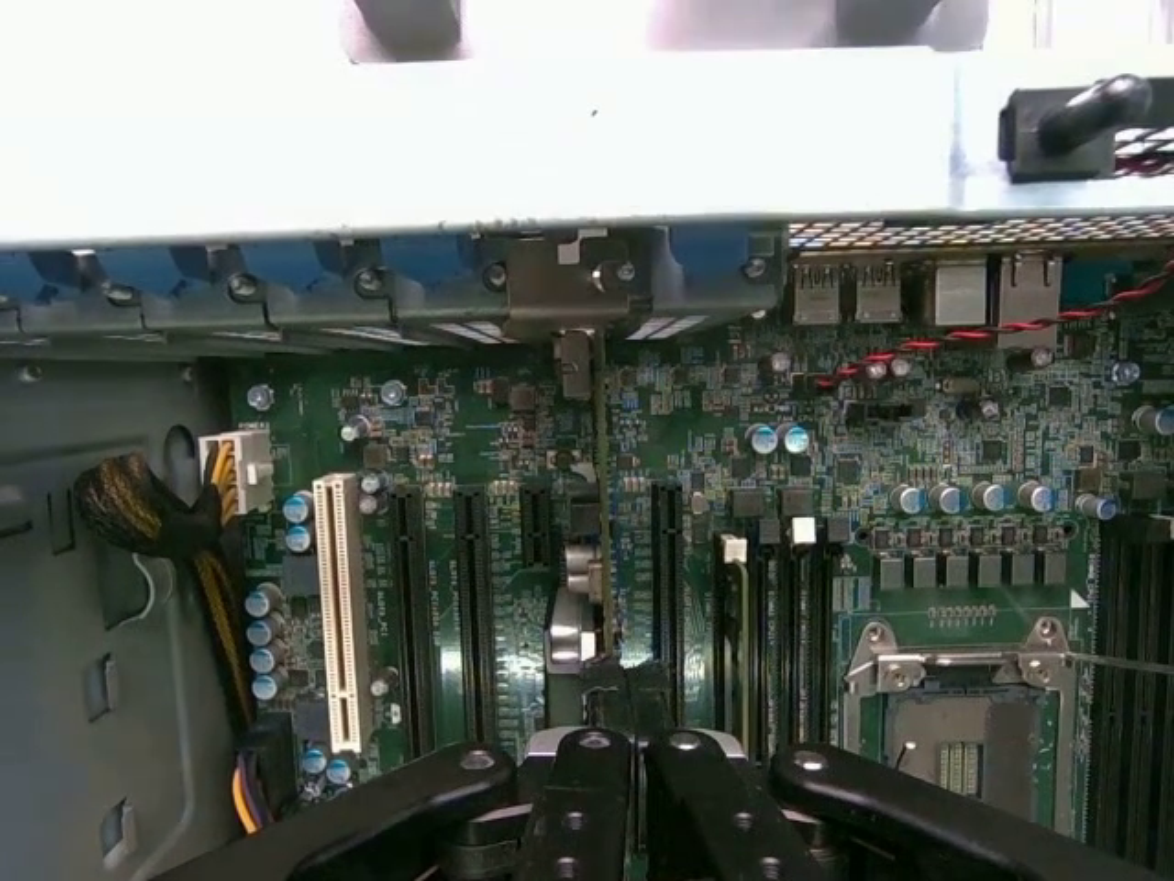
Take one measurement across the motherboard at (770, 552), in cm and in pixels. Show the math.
Actual span ~ 27.4 cm
Endpoints: (245, 528), (1097, 567)
Apparent span = sqrt((1097 - 245)**2 + (567 - 528)**2) = 853 px
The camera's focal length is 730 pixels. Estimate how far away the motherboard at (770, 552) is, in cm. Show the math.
Depth = focal length * actual span / apparent span = 730 * 27.4 / 853 = 23.4 cm
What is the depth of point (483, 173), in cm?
7.4
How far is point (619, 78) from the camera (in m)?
0.072
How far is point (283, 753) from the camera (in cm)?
22.6
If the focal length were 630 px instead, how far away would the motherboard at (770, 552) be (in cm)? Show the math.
Depth = focal length * actual span / apparent span = 630 * 27.4 / 853 = 20.2 cm
